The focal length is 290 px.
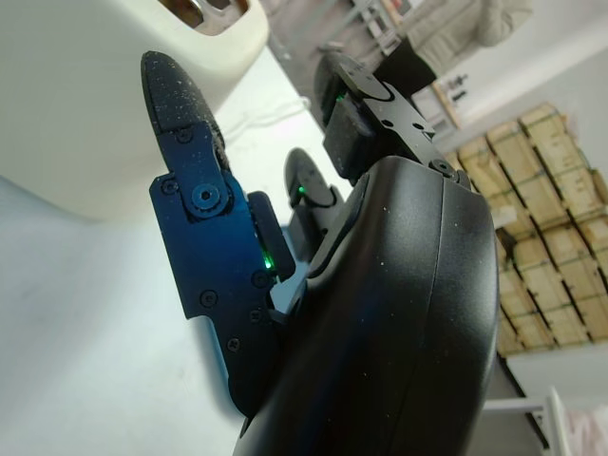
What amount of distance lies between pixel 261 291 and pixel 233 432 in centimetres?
22.3

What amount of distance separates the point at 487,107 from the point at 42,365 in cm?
315.2

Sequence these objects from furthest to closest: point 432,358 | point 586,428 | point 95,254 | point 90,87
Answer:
point 586,428 → point 95,254 → point 90,87 → point 432,358

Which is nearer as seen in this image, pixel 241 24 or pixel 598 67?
pixel 241 24

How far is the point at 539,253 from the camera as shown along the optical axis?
2445mm

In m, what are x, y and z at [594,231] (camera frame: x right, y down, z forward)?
(2.362, 0.054, 2.210)

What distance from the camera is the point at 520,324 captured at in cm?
267.1

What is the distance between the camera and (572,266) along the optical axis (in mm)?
2351

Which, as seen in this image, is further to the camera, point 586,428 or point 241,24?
point 586,428

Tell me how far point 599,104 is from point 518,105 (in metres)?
0.538

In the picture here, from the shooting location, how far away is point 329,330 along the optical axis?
2.16 inches

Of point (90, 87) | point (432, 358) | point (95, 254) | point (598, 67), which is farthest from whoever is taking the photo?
point (598, 67)

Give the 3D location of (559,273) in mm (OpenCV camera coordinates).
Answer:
(2245, 415, 2408)

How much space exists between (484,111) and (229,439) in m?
3.071

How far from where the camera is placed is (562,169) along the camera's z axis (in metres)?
2.222

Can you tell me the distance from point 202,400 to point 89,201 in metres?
0.168

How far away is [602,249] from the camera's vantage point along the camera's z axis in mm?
2211

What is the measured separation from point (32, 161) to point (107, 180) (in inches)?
1.54

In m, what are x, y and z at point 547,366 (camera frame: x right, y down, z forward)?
(2.433, 1.370, 2.708)

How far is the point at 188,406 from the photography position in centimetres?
21.4

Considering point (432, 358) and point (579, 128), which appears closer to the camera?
point (432, 358)

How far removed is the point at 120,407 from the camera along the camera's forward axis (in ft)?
0.608

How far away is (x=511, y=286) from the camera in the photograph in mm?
2621
